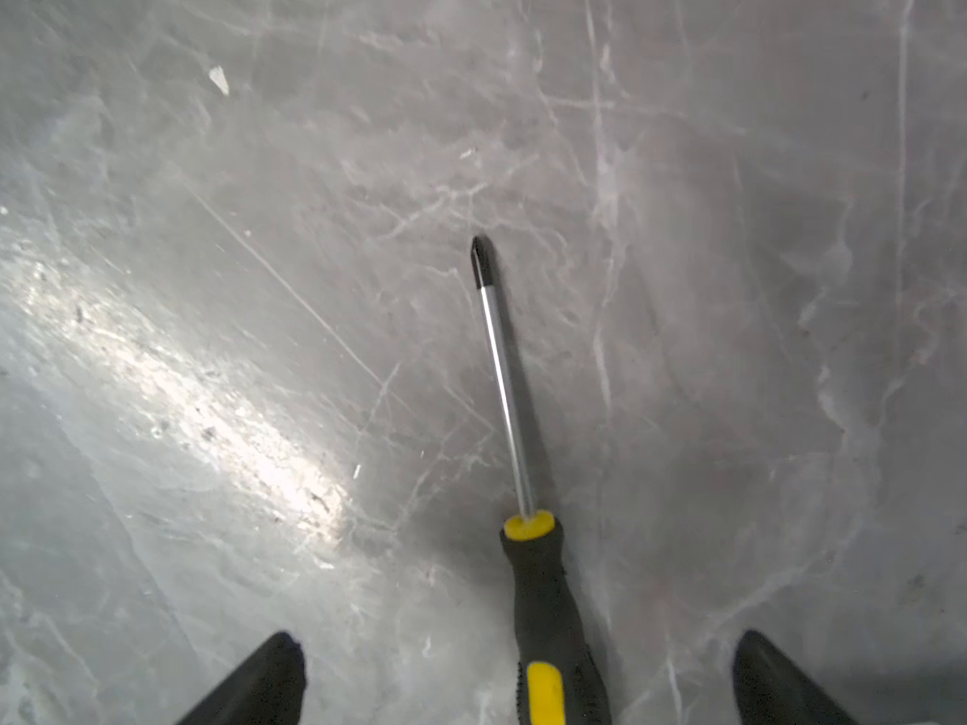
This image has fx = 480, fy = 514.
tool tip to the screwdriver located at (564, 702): 50mm
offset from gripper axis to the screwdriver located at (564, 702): right by 16mm, down by 44mm
